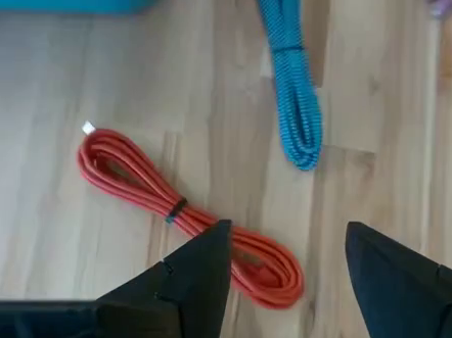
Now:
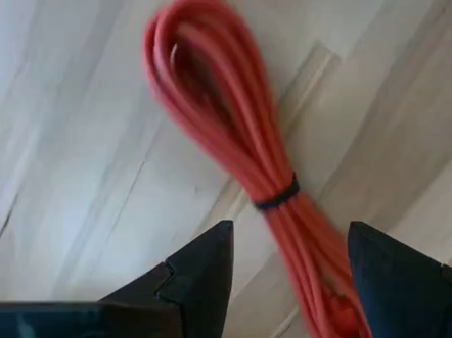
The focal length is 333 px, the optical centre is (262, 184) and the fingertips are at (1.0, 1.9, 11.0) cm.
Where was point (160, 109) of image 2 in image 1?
[96, 190]
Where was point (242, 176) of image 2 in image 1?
[155, 205]
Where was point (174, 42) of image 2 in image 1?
[94, 156]
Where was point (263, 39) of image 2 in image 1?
[138, 140]
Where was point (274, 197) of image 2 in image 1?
[173, 210]
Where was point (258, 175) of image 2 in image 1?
[162, 203]
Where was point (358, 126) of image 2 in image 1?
[208, 159]
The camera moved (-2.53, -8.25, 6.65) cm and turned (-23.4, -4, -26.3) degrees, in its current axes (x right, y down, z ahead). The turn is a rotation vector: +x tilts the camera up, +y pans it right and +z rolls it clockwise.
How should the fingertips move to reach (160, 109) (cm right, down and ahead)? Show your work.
In image 1: (96, 190)
Lens distortion: small
Corrected for the turn = (96, 190) rotated by (23.4, 4, 26.3) degrees = (153, -26)
Shift in y = -26 - 109 = -135 px
Pixels from centre = -26 - 184 = -210 px
Depth = (focal length × move down - pixels from centre × move ahead) / shift = (333 × (-8.25) - (-210) × 6.65) / (-135) = (-2747.25 - (-1396.5)) / (-135) = -1350.75 / (-135) = 10.0 cm
Right of the camera = (x - centre x) × depth / focal length = (160 - 262) × 10.0 / 333 = -3.1 cm
Down from the camera = (y - centre y) × depth / focal length = (109 - 184) × 10.0 / 333 = -2.3 cm
From the fingertips = (right, down, depth) - fingertips = (-3.1, -2.3, 10.0) - (1.0, 1.9, 11.0) = (-4.1, -4.2, -1.0) cm
Between the fingers? no
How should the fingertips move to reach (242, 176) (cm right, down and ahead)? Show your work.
In image 1: (155, 205)
Lens distortion: small
Corrected for the turn = (155, 205) rotated by (23.4, 4, 26.3) degrees = (206, 20)
Shift in y = 20 - 176 = -156 px
Pixels from centre = 20 - 184 = -164 px
Depth = (focal length × move down - pixels from centre × move ahead) / shift = (333 × (-8.25) - (-164) × 6.65) / (-156) = (-2747.25 - (-1090.6)) / (-156) = -1656.65 / (-156) = 10.6 cm
Right of the camera = (x - centre x) × depth / focal length = (242 - 262) × 10.6 / 333 = -0.6 cm
Down from the camera = (y - centre y) × depth / focal length = (176 - 184) × 10.6 / 333 = -0.3 cm
From the fingertips = (right, down, depth) - fingertips = (-0.6, -0.3, 10.6) - (1.0, 1.9, 11.0) = (-1.6, -2.2, -0.4) cm
Between the fingers? no
